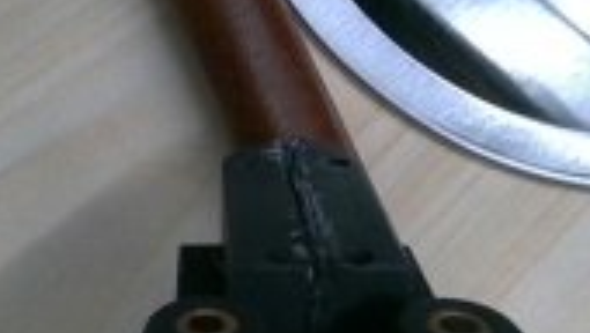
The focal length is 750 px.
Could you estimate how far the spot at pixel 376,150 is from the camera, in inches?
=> The camera is 5.4 in from the spot at pixel 376,150.
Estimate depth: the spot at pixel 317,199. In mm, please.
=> Depth: 89 mm.
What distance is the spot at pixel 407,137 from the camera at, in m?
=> Around 0.139 m.
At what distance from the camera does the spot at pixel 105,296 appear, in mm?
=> Estimated at 120 mm.
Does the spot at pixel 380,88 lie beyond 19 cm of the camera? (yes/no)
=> no
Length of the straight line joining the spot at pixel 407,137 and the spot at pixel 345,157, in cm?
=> Just about 4.4 cm.
